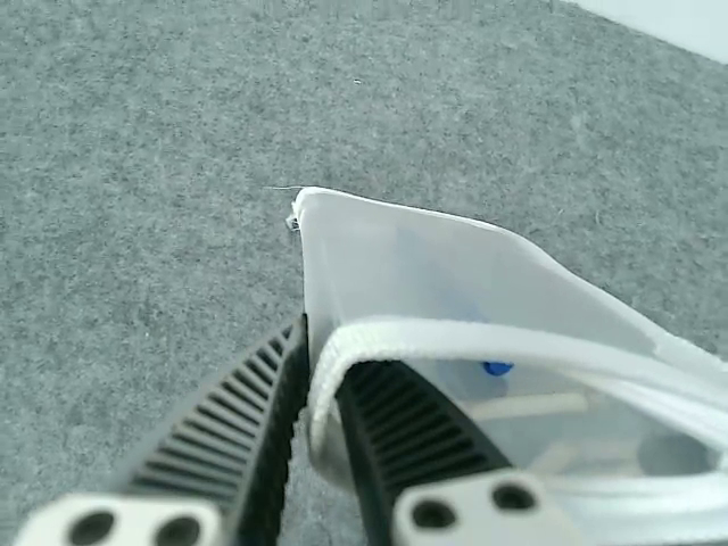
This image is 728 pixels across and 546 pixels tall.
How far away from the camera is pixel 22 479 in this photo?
0.26m

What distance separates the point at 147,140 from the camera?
353mm

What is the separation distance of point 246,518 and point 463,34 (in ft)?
1.47

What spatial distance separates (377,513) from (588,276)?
0.31 metres

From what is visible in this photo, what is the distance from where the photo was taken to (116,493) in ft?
0.26

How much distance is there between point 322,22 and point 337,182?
15.8cm

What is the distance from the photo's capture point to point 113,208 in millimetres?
328

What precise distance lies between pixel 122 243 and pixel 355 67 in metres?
0.22

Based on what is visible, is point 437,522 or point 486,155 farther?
point 486,155

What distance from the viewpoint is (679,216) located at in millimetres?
386

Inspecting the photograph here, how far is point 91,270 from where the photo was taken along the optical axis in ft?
1.01

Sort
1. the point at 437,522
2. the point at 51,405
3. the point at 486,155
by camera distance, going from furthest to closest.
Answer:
the point at 486,155 > the point at 51,405 > the point at 437,522

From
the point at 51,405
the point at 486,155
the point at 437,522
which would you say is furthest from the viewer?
the point at 486,155

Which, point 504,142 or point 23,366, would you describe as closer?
point 23,366

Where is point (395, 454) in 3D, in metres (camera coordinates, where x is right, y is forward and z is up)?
(0.006, 0.090, -0.031)

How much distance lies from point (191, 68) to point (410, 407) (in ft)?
1.19

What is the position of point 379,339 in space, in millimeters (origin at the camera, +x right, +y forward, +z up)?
(4, 116, -14)

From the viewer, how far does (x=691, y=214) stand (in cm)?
38.8

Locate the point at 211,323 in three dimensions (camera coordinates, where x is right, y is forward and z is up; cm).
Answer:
(-9.1, 30.6, -2.8)

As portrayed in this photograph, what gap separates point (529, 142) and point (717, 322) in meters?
0.18

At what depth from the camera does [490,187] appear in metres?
0.38

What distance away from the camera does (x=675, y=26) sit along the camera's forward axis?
475 mm

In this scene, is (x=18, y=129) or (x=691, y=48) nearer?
(x=18, y=129)
